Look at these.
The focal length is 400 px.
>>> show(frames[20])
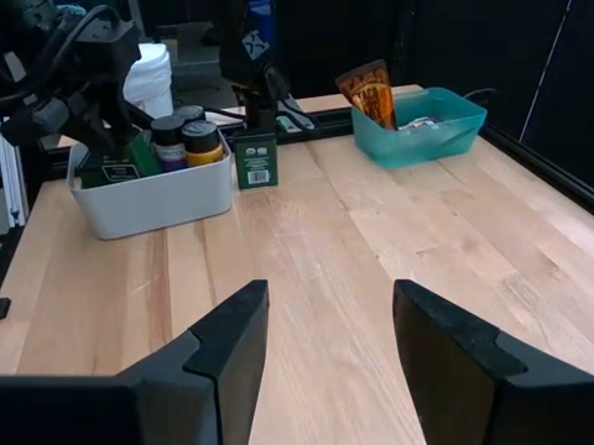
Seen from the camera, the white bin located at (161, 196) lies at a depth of 491 mm.
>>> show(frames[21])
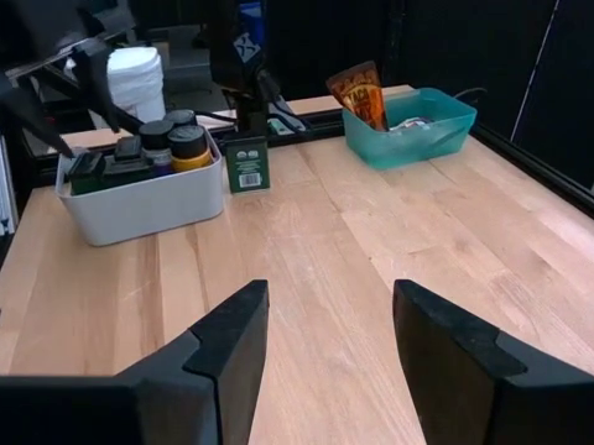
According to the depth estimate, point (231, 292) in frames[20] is 428 mm from the camera.
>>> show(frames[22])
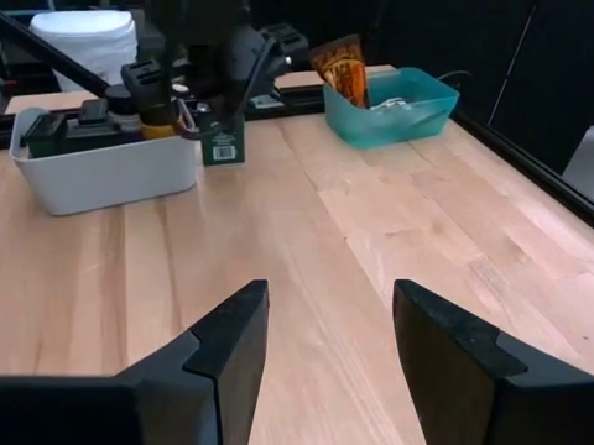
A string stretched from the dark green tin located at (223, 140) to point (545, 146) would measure 1715 mm.
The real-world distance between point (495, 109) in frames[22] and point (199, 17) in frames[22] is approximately 1558 mm.
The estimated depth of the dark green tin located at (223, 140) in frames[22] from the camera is 530 mm.
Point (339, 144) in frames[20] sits 686 mm from the camera.
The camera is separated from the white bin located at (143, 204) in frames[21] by 482 mm.
